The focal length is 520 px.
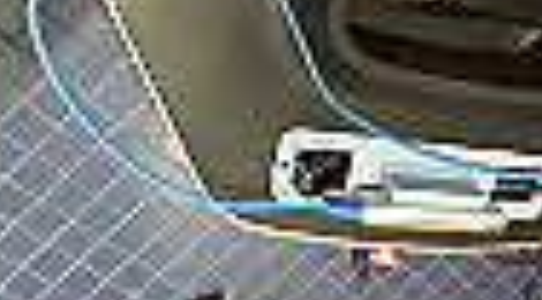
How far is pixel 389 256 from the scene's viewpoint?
1.439ft

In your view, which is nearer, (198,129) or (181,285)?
(198,129)

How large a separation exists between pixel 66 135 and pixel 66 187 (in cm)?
7.5

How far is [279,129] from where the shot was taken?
34.1 cm

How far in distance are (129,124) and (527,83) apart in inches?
18.90

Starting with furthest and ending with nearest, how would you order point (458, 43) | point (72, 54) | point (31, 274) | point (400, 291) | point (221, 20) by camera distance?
point (400, 291) → point (31, 274) → point (72, 54) → point (458, 43) → point (221, 20)

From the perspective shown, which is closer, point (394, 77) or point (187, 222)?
point (394, 77)

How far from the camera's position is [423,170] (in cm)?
36.4

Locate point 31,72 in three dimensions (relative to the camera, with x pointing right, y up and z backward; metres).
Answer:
(-0.280, 0.092, -0.615)

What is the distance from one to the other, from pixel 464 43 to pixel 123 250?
22.11 inches

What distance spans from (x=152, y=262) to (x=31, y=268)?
16.1 centimetres

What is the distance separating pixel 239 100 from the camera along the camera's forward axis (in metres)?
0.329

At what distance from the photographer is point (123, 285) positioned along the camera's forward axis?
0.784 metres

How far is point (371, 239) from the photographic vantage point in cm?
37.1

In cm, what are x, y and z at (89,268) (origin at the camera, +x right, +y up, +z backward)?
(-25.6, -16.6, -75.7)

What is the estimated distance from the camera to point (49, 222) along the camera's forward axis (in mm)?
709

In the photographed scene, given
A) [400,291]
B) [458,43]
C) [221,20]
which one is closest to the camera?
[221,20]

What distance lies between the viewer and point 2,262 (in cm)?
72.8

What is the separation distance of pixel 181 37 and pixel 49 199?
1.544 ft

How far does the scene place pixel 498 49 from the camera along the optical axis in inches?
15.19

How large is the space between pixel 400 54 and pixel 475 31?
0.288 feet

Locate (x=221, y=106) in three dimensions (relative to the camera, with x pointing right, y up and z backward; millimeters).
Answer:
(-31, 28, -329)

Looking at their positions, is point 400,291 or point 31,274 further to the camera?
point 400,291
